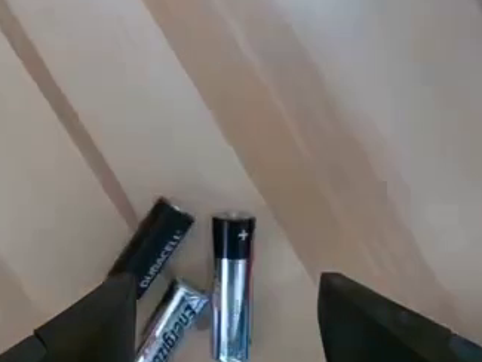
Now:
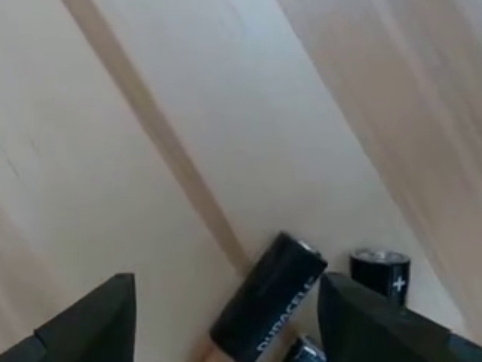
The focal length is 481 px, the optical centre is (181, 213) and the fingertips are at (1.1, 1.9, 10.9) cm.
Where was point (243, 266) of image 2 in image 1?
[133, 224]
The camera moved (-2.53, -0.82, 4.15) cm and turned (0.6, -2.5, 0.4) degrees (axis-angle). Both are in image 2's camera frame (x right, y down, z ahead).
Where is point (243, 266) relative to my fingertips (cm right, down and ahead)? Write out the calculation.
In image 1: (133, 224)
Lens distortion: small
Without the rotation = (133, 224) rotated by (-0.6, 2.5, -0.4) degrees = (154, 229)
Disparity in x = 154 − 243 = -89 px
Pixels from centre = 154 − 181 = -27 px
Depth = (focal length × move right − pixels from centre × move ahead) ÷ disparity = (481 × (-2.53) − (-27) × 4.15) ÷ (-89) = (-1216.93 − (-112.05)) ÷ (-89) = -1104.88 ÷ (-89) = 12.4 cm
Right of the camera = (x − centre x) × depth ÷ focal length = (243 − 181) × 12.4 ÷ 481 = 1.6 cm
Down from the camera = (y − centre y) × depth ÷ focal length = (266 − 213) × 12.4 ÷ 481 = 1.4 cm
From the fingertips = (right, down, depth) − fingertips = (1.6, 1.4, 12.4) − (1.1, 1.9, 10.9) = (0.5, -0.5, 1.5) cm
Would closing now pinch that exact spot? no
